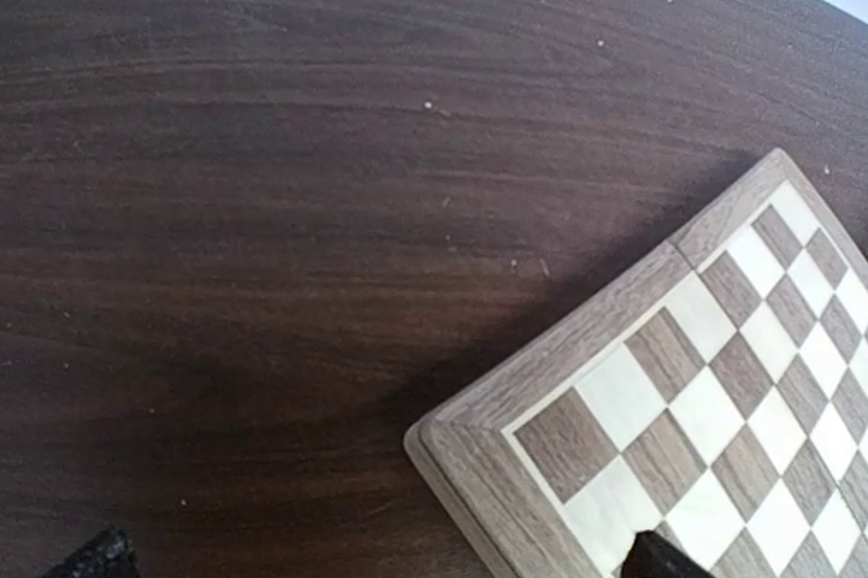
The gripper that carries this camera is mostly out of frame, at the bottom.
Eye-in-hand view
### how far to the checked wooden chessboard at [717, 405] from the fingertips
0.174 meters

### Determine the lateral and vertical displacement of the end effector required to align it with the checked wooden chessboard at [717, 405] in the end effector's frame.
right 0.135 meters, then down 0.045 meters

